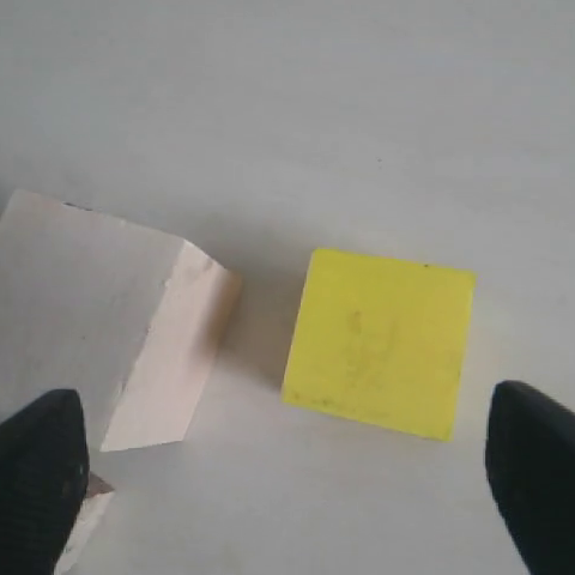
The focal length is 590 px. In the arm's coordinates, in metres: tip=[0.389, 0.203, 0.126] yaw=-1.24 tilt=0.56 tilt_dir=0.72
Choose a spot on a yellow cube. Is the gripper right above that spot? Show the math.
Yellow cube: at (381, 330)
Where the gripper would land: (338, 401)
Gap right in the image ≈ 0.015 m
Gap up in the image ≈ 0.025 m
Image right, in the arm's axes = (cos(yaw), sin(yaw)) = (cos(-1.24), sin(-1.24)) = (0.325, -0.946)
Image up, in the arm's axes = (-sin(yaw), cos(yaw)) = (0.946, 0.325)
Move = gap right × image right + gap up × image up = 0.015 × (0.325, -0.946) + 0.025 × (0.946, 0.325) = (0.029, -0.006) m
Target = tip + move = (0.389, 0.203) + (0.029, -0.006) = (0.418, 0.197) m
Distance to move = √(0.029² + (-0.006)²) = 0.030 m
Lined up (within 0.02 m)? 0.030 ≥ 0.02, so no
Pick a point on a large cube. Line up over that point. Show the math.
Large cube: at (98, 304)
Where the gripper would land: (338, 401)
Gap right in the image ≈ -0.085 m
Gap up in the image ≈ 0.032 m
Image right, in the arm's axes = (cos(yaw), sin(yaw)) = (cos(-1.24), sin(-1.24)) = (0.325, -0.946)
Image up, in the arm's axes = (-sin(yaw), cos(yaw)) = (0.946, 0.325)
Move = gap right × image right + gap up × image up = -0.085 × (0.325, -0.946) + 0.032 × (0.946, 0.325) = (0.003, 0.091) m
Target = tip + move = (0.389, 0.203) + (0.003, 0.091) = (0.392, 0.294) m
Distance to move = √(0.003² + 0.091²) = 0.091 m
Already lined up (within 0.02 m)? 0.091 ≥ 0.02, so no
